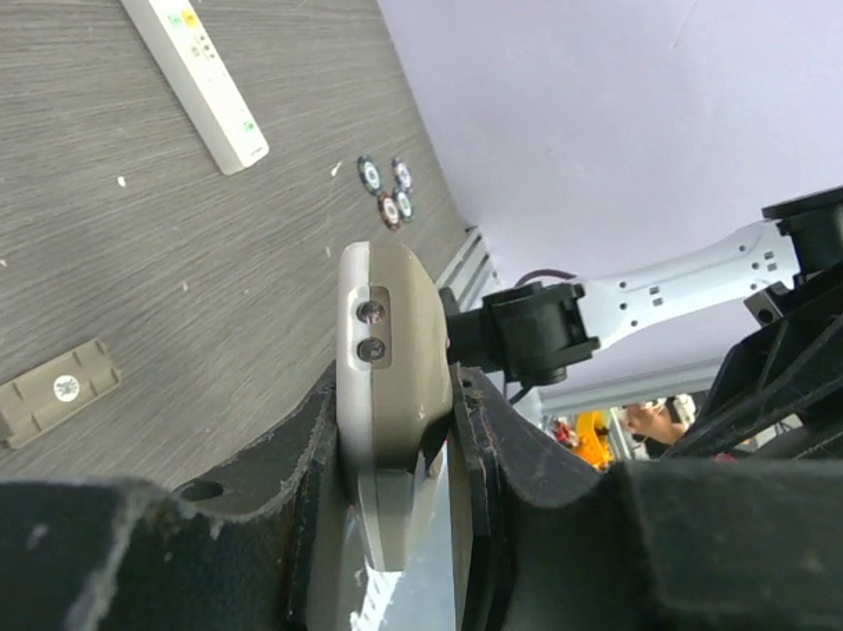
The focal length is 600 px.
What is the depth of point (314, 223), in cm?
46.5
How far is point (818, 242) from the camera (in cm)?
49.5
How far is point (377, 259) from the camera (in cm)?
11.9
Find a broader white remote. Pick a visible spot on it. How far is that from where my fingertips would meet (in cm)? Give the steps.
Where the fingertips would meet: pixel (406, 374), depth ≈ 14.9 cm
Broader white remote: pixel (184, 74), depth ≈ 34.9 cm
Forward = object depth − fingertip depth = 34.9 − 14.9 = 20.0 cm
Right of the fingertips ≈ -13.5 cm
Down from the fingertips ≈ -15.1 cm
Straight-line distance = √(forward² + right² + down²) = √(20.0² + (-13.5)² + (-15.1)²) = 28.5 cm
